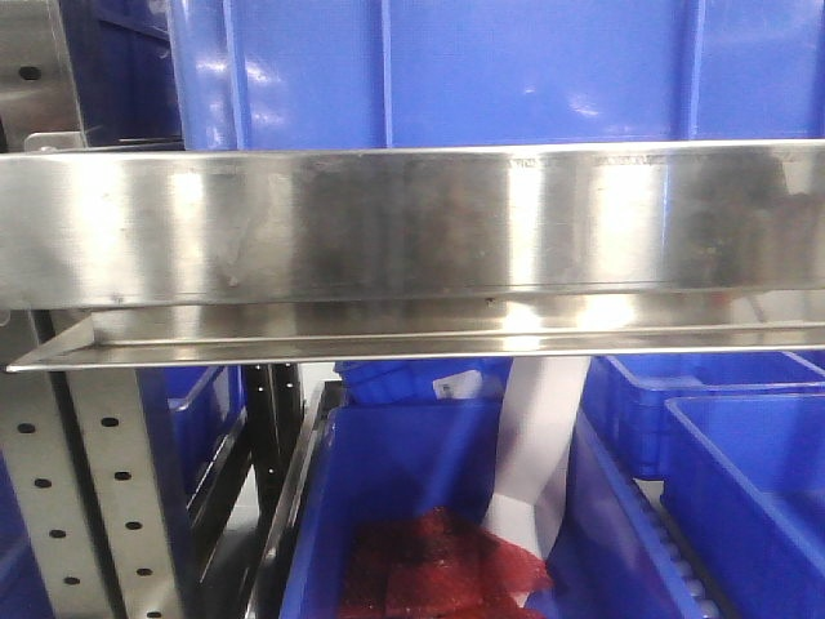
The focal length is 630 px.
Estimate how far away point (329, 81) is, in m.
0.286
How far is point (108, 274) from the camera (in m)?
0.292
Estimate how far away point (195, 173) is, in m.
0.280
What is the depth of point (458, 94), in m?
0.289
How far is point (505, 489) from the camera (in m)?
0.922
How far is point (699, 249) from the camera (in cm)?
29.7
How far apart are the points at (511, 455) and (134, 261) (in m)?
0.707
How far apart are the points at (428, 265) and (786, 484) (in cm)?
93.3
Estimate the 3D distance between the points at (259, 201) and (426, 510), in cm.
74.8
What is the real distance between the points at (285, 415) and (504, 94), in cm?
107.5
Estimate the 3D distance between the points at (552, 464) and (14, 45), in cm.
75.2
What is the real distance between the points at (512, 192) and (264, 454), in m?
1.120
